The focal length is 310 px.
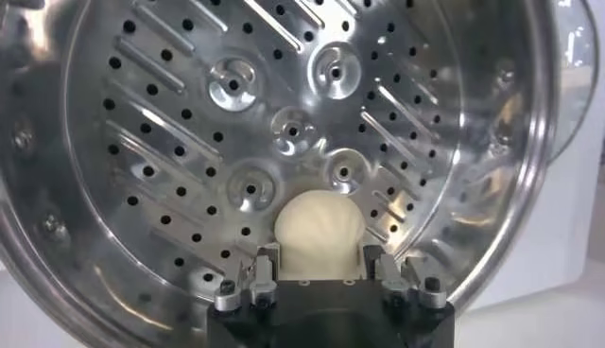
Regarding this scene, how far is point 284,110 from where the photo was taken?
21.7cm

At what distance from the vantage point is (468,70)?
24.0 centimetres

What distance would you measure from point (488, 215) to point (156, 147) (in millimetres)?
230

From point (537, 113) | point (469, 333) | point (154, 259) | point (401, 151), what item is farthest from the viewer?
point (469, 333)

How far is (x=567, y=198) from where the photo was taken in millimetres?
492

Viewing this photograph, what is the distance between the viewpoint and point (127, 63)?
0.18m

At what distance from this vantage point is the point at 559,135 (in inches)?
18.41

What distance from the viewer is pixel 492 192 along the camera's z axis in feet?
0.72

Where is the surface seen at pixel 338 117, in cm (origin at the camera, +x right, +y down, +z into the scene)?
(2.4, -4.4, 22.9)

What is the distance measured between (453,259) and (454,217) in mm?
34

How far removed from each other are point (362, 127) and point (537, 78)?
0.11 meters

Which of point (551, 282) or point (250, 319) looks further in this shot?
point (551, 282)

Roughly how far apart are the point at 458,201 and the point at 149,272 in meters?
0.24

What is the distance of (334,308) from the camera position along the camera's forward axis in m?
0.14

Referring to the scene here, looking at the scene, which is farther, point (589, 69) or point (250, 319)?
point (589, 69)

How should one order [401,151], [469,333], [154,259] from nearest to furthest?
[154,259] < [401,151] < [469,333]

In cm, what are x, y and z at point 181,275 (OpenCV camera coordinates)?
(-8.9, 7.0, 22.4)

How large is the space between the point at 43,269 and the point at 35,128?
2.87 inches

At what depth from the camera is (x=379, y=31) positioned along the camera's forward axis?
0.729ft

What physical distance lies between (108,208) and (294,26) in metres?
0.17

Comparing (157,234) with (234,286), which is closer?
(234,286)

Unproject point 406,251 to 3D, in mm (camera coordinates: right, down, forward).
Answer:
(87, 63, 271)

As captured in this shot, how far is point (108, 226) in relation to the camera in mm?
200
